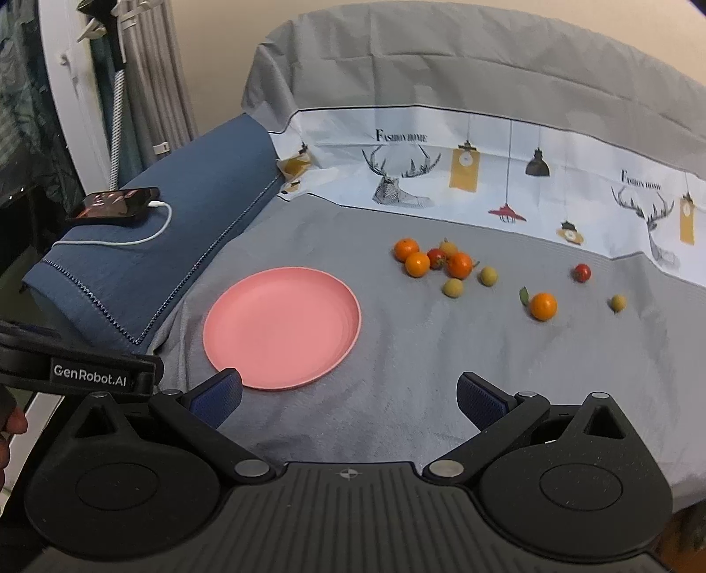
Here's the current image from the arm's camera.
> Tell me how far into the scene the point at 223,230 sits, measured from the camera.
Maybe 0.542 m.
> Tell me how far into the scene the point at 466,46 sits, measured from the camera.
Maybe 0.533 m.
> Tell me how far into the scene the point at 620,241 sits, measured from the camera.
Maybe 0.497 m.
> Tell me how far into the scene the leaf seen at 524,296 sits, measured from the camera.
Maybe 0.443 m.
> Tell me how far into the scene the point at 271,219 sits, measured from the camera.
Maybe 0.591 m.
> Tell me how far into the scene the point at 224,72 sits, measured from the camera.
Maybe 0.851 m.
